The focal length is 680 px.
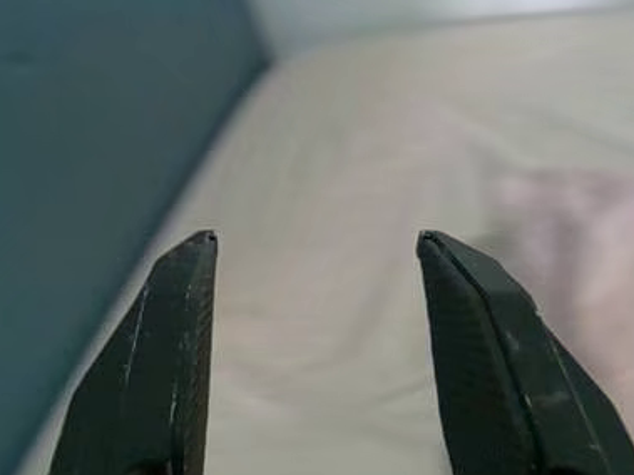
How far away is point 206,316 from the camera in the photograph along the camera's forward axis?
0.091m

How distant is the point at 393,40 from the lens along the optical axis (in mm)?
931

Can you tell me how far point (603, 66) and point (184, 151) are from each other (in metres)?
0.508

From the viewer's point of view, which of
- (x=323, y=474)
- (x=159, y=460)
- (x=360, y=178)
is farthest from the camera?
(x=360, y=178)

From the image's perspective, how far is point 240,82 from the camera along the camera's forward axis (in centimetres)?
95.0

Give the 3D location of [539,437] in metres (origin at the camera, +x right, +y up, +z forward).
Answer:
(0.022, -0.020, 0.074)

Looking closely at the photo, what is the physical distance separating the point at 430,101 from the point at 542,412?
30.93 inches

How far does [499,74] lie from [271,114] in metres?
0.288

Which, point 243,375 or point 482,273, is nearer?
point 482,273

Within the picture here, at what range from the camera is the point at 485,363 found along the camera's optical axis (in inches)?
3.29

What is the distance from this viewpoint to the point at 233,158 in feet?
2.779

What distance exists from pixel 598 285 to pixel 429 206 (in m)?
0.308

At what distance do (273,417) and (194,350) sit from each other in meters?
0.505

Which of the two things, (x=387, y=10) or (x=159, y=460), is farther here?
(x=387, y=10)

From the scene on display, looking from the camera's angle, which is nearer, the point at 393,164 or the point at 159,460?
the point at 159,460

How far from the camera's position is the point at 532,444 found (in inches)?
2.91

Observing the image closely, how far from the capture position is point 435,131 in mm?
798

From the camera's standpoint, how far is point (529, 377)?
0.079 metres

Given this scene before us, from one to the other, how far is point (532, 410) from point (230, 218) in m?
0.711

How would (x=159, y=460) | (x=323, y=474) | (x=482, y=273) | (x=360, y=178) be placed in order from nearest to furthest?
(x=159, y=460), (x=482, y=273), (x=323, y=474), (x=360, y=178)

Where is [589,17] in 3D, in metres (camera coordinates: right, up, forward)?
(0.342, 0.277, 0.865)

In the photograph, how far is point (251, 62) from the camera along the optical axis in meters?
0.980

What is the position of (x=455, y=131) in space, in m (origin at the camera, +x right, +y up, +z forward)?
(0.158, 0.123, 0.791)
